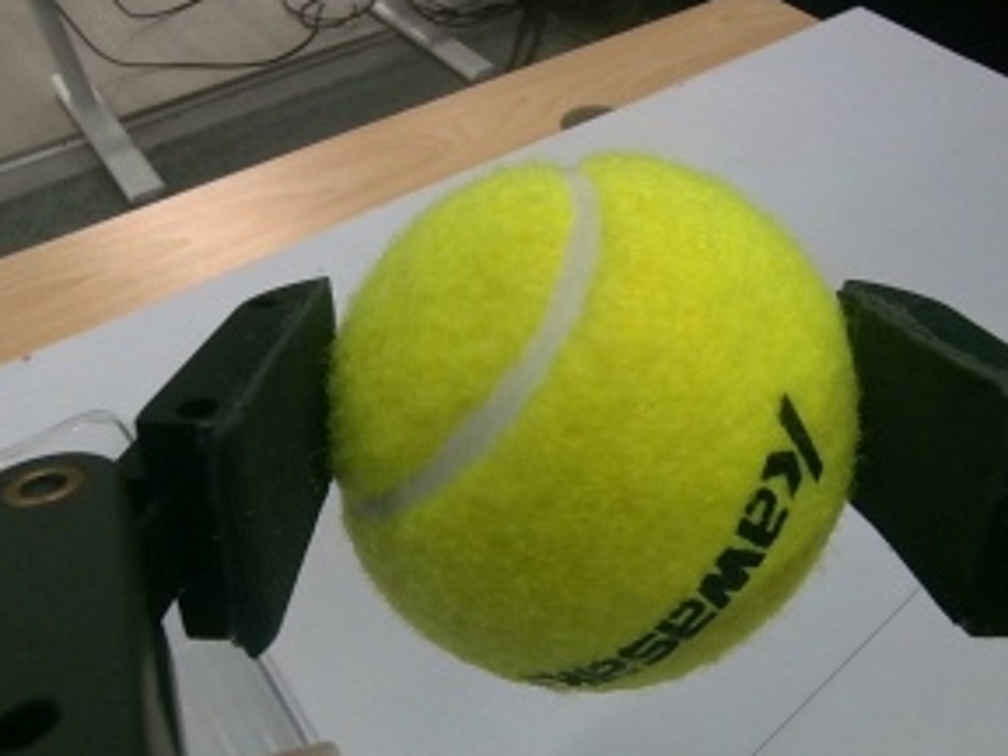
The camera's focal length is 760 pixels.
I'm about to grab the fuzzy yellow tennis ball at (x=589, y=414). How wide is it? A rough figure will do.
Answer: 6 cm
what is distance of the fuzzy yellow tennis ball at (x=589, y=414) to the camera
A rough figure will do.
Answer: 8 cm
